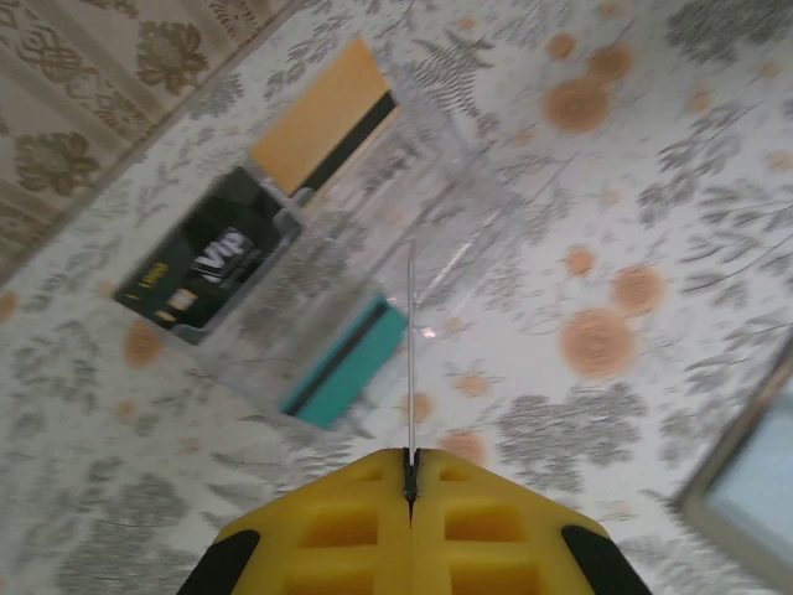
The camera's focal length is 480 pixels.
Input: Along whichever side is longest, how long is the black Vip card?
Output: 9.2 cm.
Input: Quick check: width of the black Vip card?
Output: 4.9 cm.
Input: Where along the depth axis is the black Vip card, counting from the camera?
Output: 26.2 cm.
